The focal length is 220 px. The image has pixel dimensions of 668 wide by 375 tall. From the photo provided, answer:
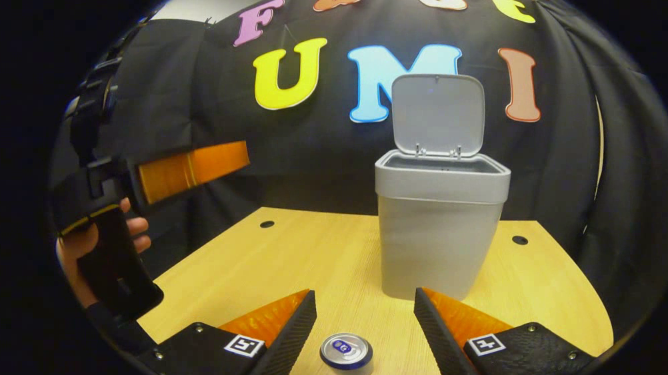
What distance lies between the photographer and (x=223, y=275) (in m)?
0.447

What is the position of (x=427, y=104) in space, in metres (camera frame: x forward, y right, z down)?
(0.376, 0.184, -0.199)

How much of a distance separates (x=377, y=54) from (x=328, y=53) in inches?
6.73

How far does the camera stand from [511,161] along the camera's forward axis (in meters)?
0.499

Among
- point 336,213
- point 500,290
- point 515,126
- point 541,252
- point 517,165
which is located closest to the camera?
point 500,290

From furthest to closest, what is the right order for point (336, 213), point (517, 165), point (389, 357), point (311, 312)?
point (336, 213) > point (517, 165) > point (389, 357) > point (311, 312)

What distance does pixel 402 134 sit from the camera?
0.429 metres

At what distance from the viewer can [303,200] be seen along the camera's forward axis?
2.625 feet

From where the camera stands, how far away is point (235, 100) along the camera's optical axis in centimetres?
73.7

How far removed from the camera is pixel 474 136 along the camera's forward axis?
14.02 inches

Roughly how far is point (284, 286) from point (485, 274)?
452 mm

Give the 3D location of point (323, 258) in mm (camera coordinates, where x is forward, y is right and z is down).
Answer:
(501, -30, 201)

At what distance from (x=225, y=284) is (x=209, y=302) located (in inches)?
2.97

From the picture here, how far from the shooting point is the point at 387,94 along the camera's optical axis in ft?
1.795

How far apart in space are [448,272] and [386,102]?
1.701 ft

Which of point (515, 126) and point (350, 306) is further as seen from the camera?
point (515, 126)

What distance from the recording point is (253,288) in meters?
0.401

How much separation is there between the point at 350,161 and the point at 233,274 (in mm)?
513

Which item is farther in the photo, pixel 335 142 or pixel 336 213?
pixel 336 213

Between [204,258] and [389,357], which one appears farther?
[204,258]

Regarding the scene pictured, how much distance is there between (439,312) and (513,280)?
40.9 centimetres

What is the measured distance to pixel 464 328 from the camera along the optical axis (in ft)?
0.228

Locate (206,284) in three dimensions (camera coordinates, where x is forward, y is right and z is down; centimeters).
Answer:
(40.7, -33.4, 26.1)
